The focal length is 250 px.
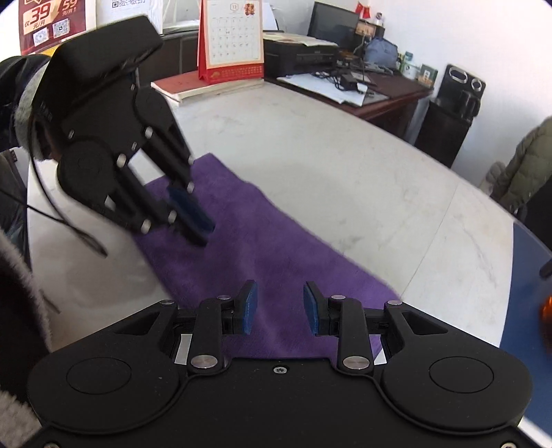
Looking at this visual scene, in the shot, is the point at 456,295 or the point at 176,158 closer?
the point at 176,158

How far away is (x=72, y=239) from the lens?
248 millimetres

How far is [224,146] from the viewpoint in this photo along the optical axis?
40.7 centimetres

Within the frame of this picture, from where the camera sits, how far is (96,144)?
0.141 meters

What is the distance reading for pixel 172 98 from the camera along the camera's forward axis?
0.533m

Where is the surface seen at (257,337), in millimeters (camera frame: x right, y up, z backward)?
(-18, -93, -200)

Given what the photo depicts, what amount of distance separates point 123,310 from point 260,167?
26.7cm

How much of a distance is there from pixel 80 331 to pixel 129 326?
0.643 ft

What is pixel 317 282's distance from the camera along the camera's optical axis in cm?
24.3

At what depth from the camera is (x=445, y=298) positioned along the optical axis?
245mm

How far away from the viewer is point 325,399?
4.5 cm

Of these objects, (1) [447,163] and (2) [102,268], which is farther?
(1) [447,163]

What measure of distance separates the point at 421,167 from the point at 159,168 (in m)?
0.450

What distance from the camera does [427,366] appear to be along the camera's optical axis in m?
0.049

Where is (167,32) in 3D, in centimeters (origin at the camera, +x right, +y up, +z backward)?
(-34.0, 58.8, -56.9)

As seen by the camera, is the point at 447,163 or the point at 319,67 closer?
the point at 319,67

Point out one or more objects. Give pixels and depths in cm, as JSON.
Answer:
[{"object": "towel", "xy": [262, 248], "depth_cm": 26.5}, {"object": "desk calendar", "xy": [230, 39], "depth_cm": 51.0}]

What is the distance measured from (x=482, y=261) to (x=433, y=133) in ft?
4.627
